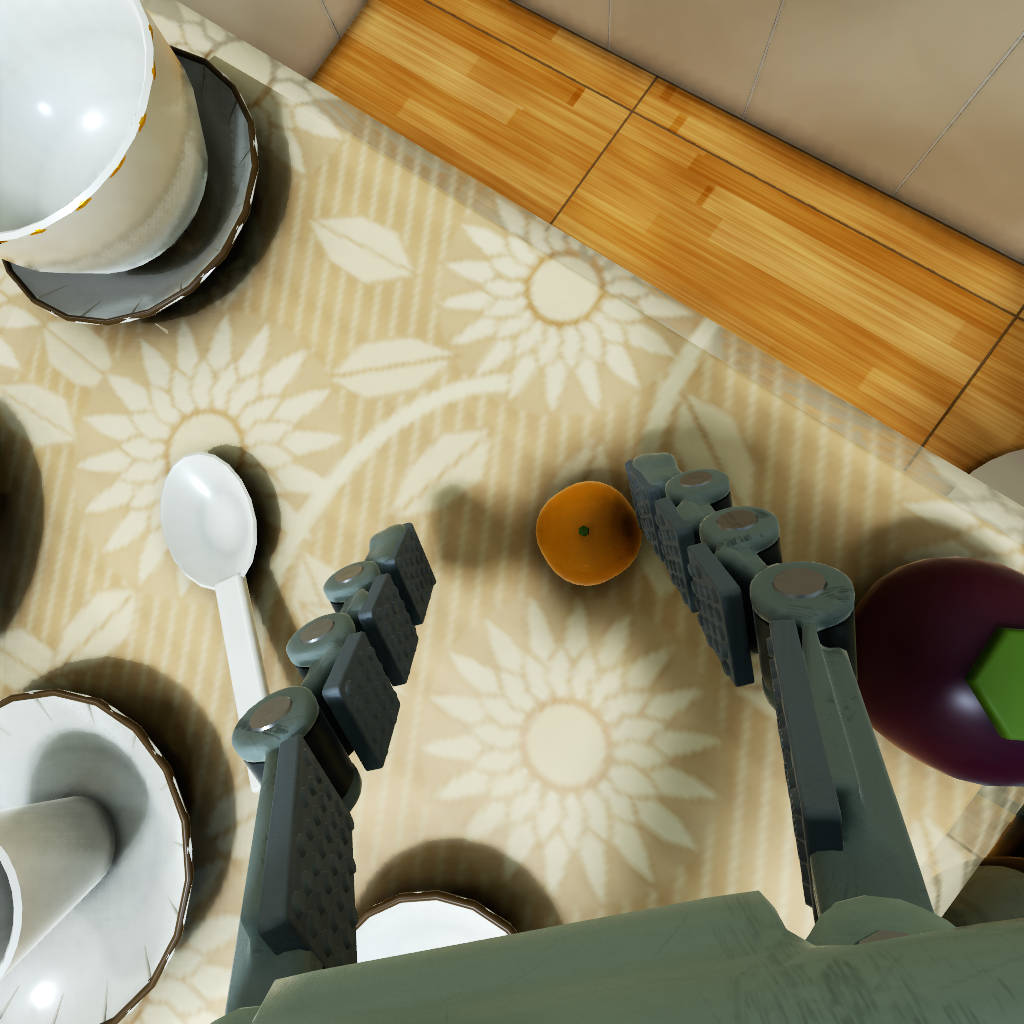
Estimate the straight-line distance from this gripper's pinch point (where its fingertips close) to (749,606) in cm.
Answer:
6.4

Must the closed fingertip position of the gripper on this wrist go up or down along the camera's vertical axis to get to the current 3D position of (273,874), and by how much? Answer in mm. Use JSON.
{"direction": "down", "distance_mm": 35}

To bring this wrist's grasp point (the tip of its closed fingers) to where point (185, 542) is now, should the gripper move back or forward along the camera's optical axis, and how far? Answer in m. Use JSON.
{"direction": "forward", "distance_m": 0.057}

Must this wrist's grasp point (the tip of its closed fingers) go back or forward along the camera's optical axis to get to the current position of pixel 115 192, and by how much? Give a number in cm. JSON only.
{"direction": "forward", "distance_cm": 2.1}

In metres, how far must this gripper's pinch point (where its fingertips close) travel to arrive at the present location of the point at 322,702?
0.066

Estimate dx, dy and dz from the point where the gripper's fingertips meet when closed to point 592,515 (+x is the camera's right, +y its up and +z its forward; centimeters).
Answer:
(2.0, 0.9, 1.4)

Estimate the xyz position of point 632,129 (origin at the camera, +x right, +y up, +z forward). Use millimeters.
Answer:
(222, 706, 988)

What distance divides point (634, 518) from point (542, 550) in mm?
31

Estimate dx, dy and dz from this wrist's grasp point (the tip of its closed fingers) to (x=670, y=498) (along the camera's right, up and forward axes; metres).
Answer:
(0.034, 0.014, -0.020)

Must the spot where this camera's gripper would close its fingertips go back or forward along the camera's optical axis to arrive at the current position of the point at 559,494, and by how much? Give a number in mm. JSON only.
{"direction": "forward", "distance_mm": 24}

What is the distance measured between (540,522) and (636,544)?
3.1cm

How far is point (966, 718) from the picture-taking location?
0.421 feet

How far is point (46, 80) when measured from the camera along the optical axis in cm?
21.0

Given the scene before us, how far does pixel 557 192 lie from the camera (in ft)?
3.271

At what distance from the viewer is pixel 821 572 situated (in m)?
0.087

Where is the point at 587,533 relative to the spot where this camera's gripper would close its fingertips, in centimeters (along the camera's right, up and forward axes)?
(1.8, 0.4, 1.1)

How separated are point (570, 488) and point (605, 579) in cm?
3.1

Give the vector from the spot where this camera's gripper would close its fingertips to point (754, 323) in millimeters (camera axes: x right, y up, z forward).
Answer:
(413, 335, 772)

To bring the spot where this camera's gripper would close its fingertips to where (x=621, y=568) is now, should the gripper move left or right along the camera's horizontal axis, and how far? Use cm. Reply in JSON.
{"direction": "right", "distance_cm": 3.0}

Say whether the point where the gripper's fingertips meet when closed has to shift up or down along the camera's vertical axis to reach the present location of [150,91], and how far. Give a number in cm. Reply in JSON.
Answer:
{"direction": "up", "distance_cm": 14.2}
